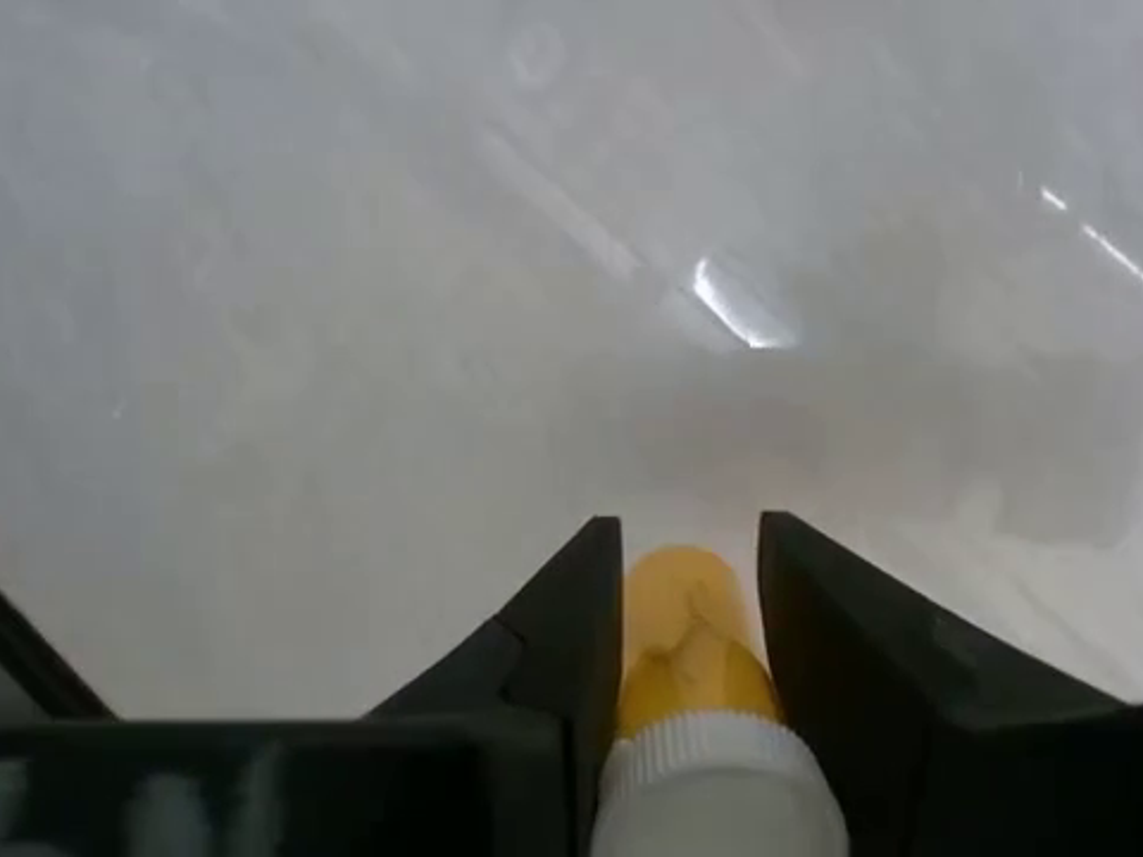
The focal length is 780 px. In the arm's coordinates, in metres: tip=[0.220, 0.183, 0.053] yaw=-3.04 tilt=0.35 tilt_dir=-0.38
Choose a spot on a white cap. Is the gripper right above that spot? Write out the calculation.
White cap: pixel (706, 782)
Spot straight below the gripper: (704, 559)
Offset right in the image ≈ 0.010 m
Offset up in the image ≈ -0.003 m
Image right, in the arm's axes = (cos(yaw), sin(yaw)) = (cos(-3.04), sin(-3.04)) = (-0.995, -0.101)
Image up, in the arm's axes = (-sin(yaw), cos(yaw)) = (0.101, -0.995)
Move = offset right × image right + offset up × image up = 0.010 × (-0.995, -0.101) + (-0.003) × (0.101, -0.995) = (-0.010, 0.002) m
Target = tip + move = (0.220, 0.183) + (-0.010, 0.002) = (0.210, 0.185) m
Distance to move = √((-0.010)² + 0.002²) = 0.010 m
Lined up (within 0.02 m)? 0.010 < 0.02, so yes
